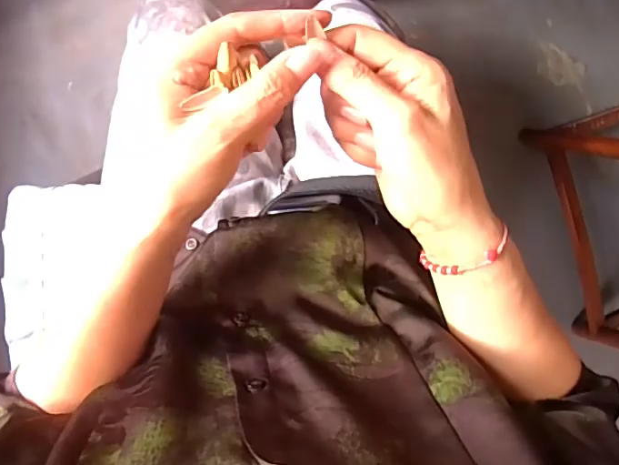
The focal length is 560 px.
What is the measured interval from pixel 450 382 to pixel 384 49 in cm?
18.2

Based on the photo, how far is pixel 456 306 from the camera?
13.41 inches

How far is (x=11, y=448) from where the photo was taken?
273mm

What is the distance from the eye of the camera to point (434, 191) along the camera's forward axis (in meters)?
0.276

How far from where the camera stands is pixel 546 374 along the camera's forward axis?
0.333m

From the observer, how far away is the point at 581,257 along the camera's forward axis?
978 mm

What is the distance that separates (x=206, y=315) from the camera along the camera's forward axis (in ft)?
1.240

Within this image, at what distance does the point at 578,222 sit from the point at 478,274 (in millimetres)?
795

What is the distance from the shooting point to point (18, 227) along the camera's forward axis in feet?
1.933

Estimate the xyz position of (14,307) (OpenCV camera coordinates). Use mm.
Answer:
(-348, 83, 592)

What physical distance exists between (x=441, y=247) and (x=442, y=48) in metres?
0.851

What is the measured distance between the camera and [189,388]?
302 millimetres

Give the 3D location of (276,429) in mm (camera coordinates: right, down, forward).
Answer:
(-15, 97, 266)

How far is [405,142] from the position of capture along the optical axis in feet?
0.886

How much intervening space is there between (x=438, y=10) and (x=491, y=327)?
0.884m

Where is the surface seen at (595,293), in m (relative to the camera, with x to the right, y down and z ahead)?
(0.570, 0.102, 0.997)
